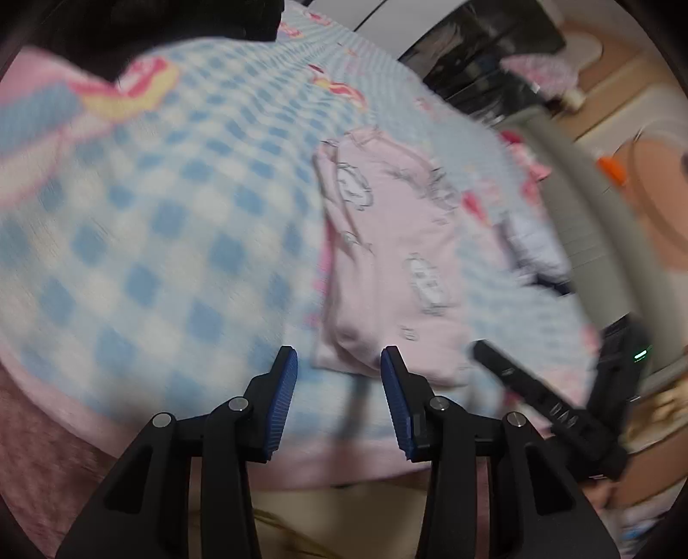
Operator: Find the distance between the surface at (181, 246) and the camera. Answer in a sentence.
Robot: In camera coordinates, the surface at (181, 246) has a depth of 8.6 cm.
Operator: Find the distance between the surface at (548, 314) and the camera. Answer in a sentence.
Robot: In camera coordinates, the surface at (548, 314) has a depth of 38.1 cm.
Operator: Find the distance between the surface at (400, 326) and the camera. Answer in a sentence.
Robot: In camera coordinates, the surface at (400, 326) has a depth of 14.2 cm.
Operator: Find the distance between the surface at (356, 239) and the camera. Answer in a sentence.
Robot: In camera coordinates, the surface at (356, 239) has a depth of 14.9 cm.
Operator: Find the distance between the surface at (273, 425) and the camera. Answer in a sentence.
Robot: In camera coordinates, the surface at (273, 425) has a depth of 7.1 cm.
